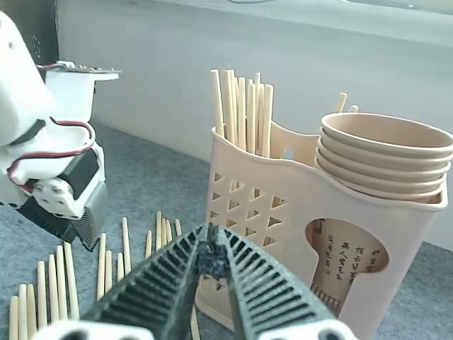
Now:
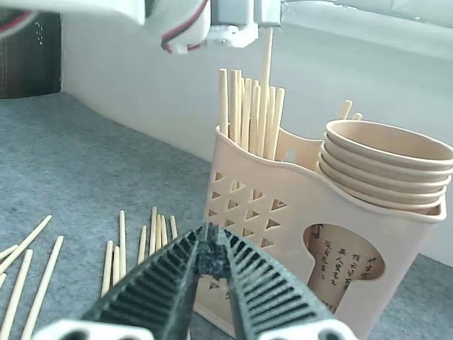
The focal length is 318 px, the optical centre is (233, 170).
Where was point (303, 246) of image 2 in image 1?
[306, 242]
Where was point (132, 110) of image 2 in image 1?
[132, 117]
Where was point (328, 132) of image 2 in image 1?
[323, 127]
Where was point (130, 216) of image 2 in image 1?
[135, 222]
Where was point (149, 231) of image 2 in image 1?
[155, 236]
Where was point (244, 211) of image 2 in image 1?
[245, 210]
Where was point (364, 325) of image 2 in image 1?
[373, 318]
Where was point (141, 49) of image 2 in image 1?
[138, 55]
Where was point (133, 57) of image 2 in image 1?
[130, 64]
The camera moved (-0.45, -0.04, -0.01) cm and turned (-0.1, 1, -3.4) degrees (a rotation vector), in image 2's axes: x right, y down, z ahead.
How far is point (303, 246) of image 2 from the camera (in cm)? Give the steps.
Match in image 1: (306, 242)
Lens distortion: small
With the camera's turn undone = (306, 242) rotated by (0.1, -1, 3.4) degrees = (296, 245)
Shift in x = 296 − 303 = -7 px, too small to triangulate
Depth ≈ 20.3 cm
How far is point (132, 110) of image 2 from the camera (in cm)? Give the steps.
Match in image 1: (132, 117)
Lens distortion: small
With the camera's turn undone = (132, 117) rotated by (0.1, -1, 3.4) degrees = (129, 110)
Shift in x = 129 − 132 = -3 px, too small to triangulate
Depth ≈ 61.4 cm
